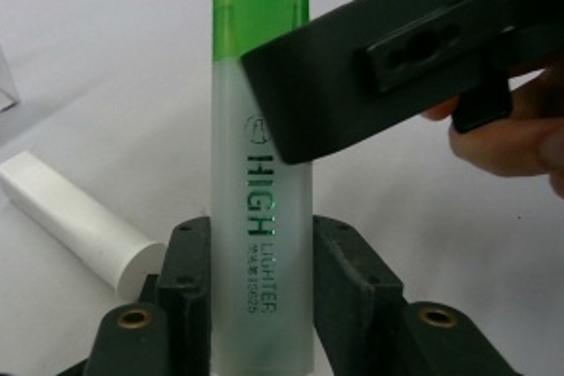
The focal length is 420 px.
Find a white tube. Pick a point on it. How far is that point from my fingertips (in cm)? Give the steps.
Where the fingertips would meet: pixel (261, 250), depth ≈ 11.4 cm
White tube: pixel (112, 246), depth ≈ 16.0 cm
Ahead = object depth − fingertip depth = 16.0 − 11.4 = 4.6 cm
Right of the fingertips ≈ -5.3 cm
Down from the fingertips ≈ 0.2 cm
Distance = √(ahead² + right² + down²) = √(4.6² + (-5.3)² + 0.2²) = 7.0 cm
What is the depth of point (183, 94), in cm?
26.7
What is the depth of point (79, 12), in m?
0.34
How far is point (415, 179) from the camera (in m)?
0.23
